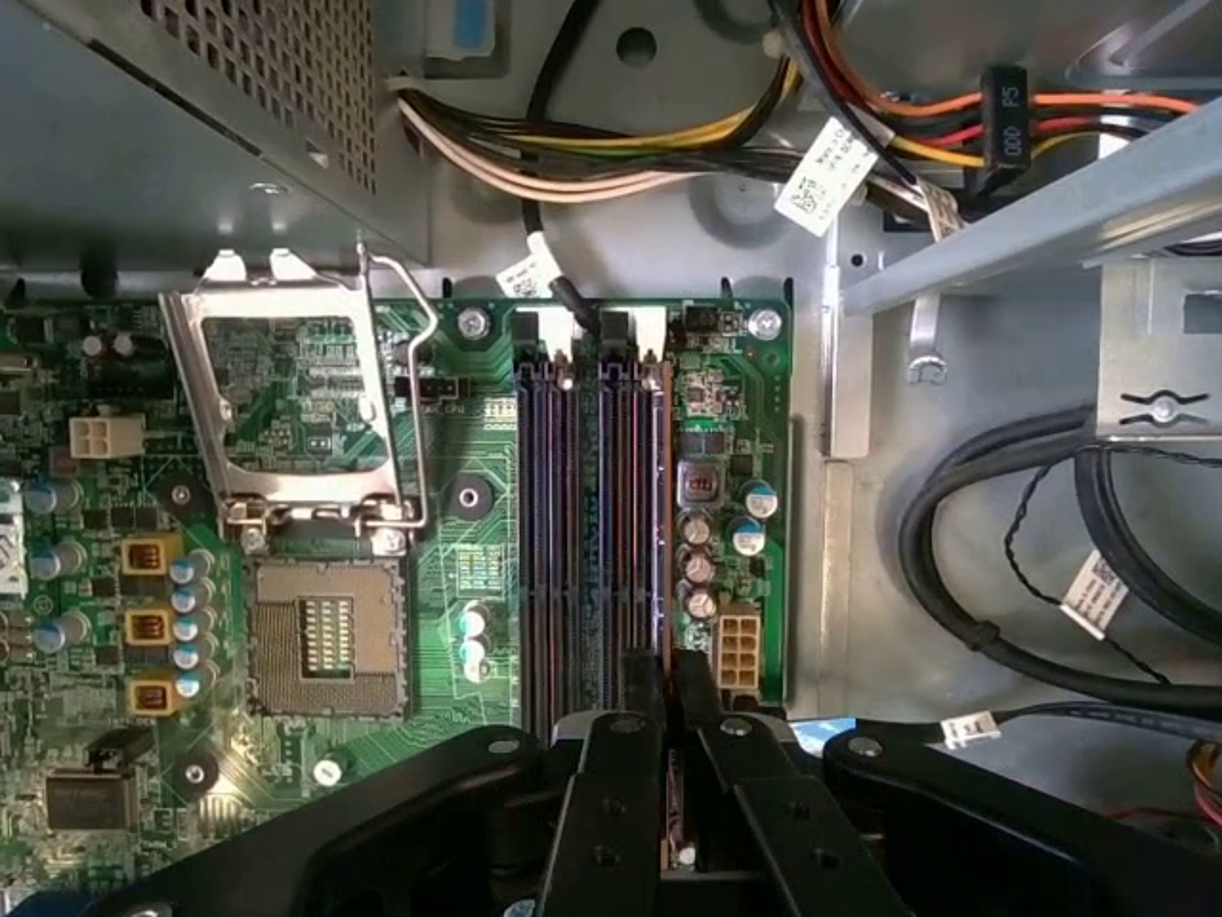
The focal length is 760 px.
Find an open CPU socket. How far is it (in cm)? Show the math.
Pixel: (325, 629)
Opposite edges: (249, 638), (403, 638)
Size in the image = 403 - 249 = 154 px
Actual size ≈ 4.0 cm
Depth = focal length · actual size / size in the image = 760 · 4.0 / 154 = 19.7 cm
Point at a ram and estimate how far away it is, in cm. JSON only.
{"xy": [661, 516], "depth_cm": 18.1}
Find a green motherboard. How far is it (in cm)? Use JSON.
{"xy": [459, 575], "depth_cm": 19.3}
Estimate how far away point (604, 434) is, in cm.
18.2
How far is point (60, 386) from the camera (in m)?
0.190
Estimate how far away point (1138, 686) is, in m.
0.182
